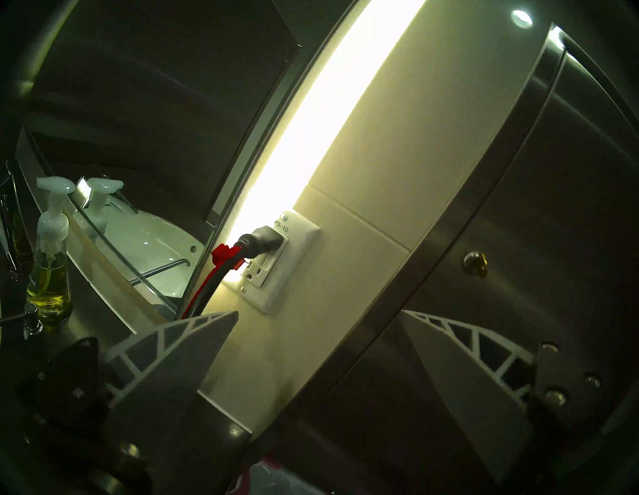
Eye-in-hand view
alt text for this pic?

A tilted wrist-camera view of a gripper facing a wall socket with a black plug in it, beside a mirror and a soap dispenser.

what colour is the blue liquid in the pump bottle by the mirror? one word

Yellow

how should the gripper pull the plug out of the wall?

Grip the plug body rather than the cord and pull it straight out.

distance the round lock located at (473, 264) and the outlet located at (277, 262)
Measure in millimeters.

168 mm

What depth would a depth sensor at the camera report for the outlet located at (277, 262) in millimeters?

223 mm

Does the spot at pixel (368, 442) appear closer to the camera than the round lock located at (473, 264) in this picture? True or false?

false

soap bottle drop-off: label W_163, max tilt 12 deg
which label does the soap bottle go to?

W_163

